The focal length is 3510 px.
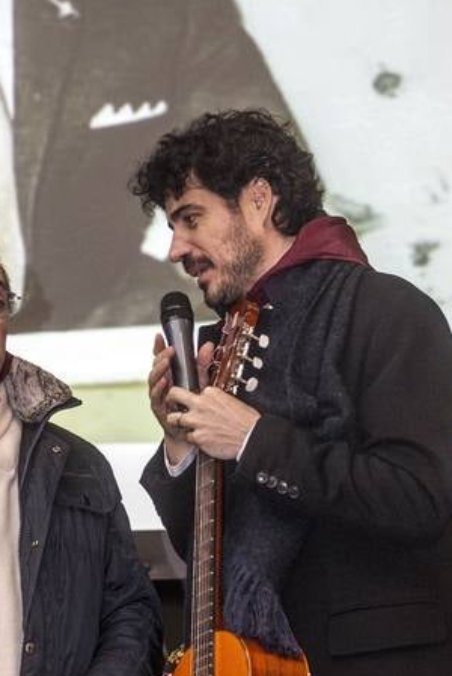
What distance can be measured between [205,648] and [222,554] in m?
0.18

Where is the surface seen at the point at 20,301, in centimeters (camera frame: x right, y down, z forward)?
(-55, -10, 944)

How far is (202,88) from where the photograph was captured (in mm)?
9576

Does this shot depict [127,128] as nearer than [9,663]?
No

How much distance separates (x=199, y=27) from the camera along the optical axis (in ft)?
31.5

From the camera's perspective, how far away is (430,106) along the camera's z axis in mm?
9436

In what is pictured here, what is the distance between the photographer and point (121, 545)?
6.54 m

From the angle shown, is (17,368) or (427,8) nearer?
(17,368)

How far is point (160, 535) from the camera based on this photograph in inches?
368

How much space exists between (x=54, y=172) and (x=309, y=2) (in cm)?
84

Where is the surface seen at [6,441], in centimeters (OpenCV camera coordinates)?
(-40, 19, 638)

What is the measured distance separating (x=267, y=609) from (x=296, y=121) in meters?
3.75

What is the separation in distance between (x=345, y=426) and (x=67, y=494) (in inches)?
26.3

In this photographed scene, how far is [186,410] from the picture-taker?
240 inches

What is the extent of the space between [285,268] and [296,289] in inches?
2.5

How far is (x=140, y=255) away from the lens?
30.9ft

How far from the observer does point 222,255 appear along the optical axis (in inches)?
257

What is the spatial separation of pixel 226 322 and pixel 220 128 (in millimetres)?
461

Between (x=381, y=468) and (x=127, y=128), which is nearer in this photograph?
(x=381, y=468)

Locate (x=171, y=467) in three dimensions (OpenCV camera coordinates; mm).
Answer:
(-101, 239, 6473)

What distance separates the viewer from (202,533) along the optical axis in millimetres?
6285
